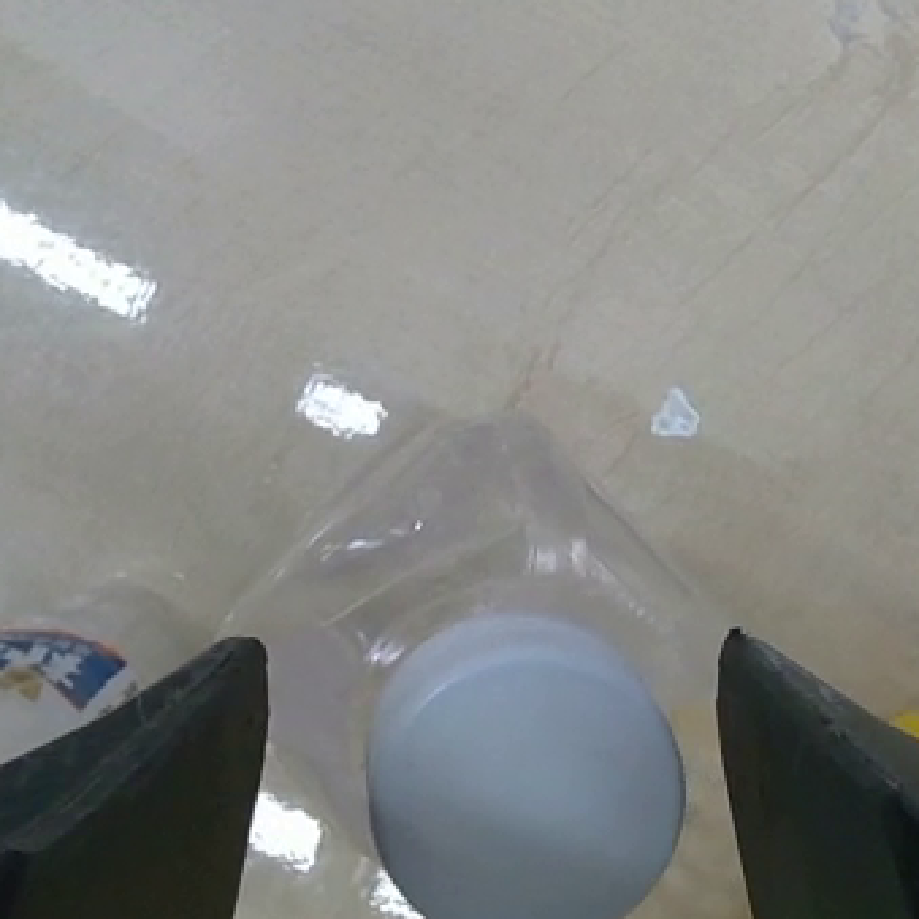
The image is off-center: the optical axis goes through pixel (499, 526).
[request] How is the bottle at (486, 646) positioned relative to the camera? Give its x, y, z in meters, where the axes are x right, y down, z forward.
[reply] (-0.002, 0.015, 0.133)
